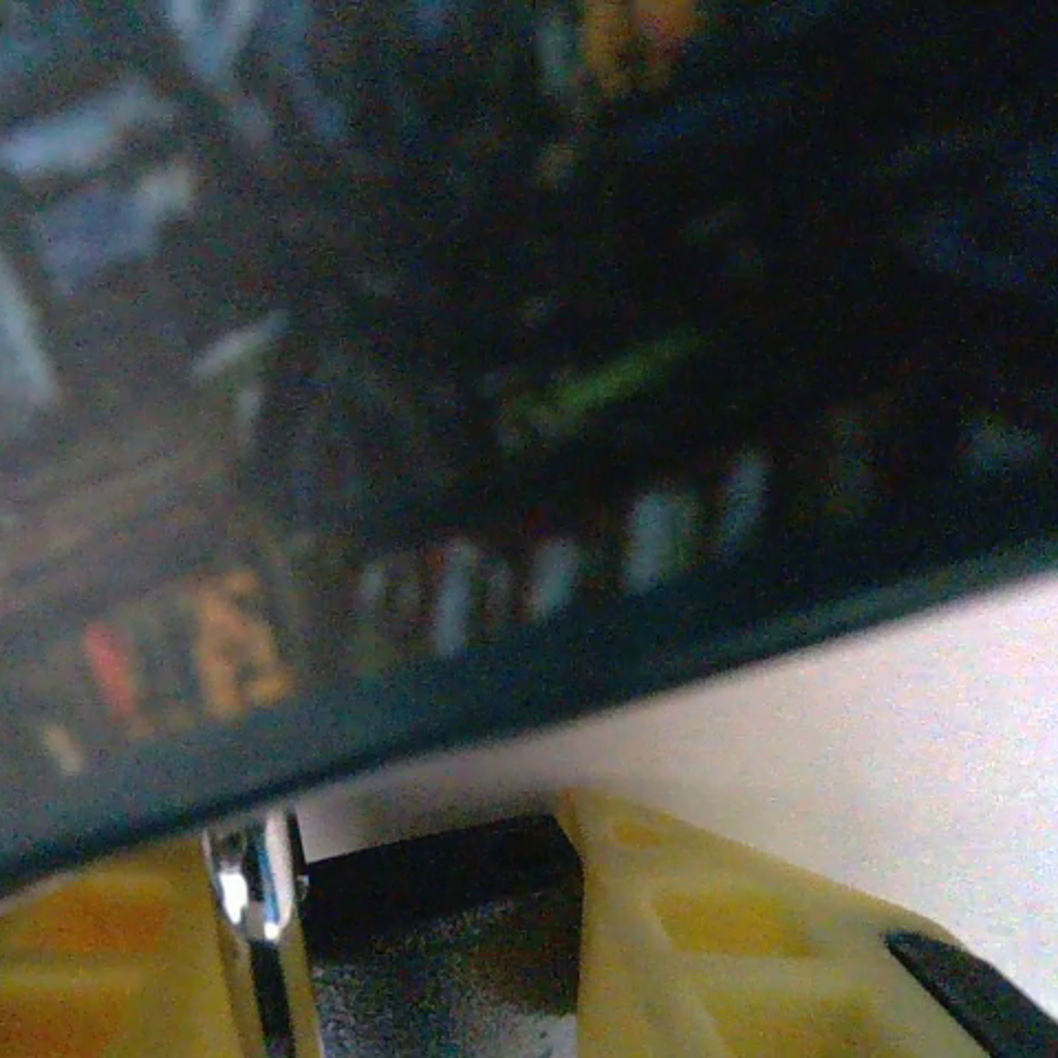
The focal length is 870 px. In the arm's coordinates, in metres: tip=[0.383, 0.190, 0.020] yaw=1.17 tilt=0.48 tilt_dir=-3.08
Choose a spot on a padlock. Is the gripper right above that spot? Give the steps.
Padlock: pixel (256, 915)
Where the gripper would land: (418, 838)
Gap right in the picture ≈ -0.007 m
Gap up in the picture ≈ 0.004 m
Picture right, in the arm's axes = (cos(yaw), sin(yaw)) = (cos(1.17), sin(1.17)) = (0.390, 0.921)
Picture up, in the arm's axes = (-sin(yaw), cos(yaw)) = (-0.921, 0.390)
Move = gap right · picture right + gap up · picture up = -0.007 · (0.390, 0.921) + 0.004 · (-0.921, 0.390) = (-0.006, -0.005) m
New position = tip + move = (0.383, 0.190) + (-0.006, -0.005) = (0.377, 0.185) m
Length of the move = √((-0.006)² + (-0.005)²) = 0.008 m
Lined up (within 0.02 m)? 0.008 < 0.02, so yes
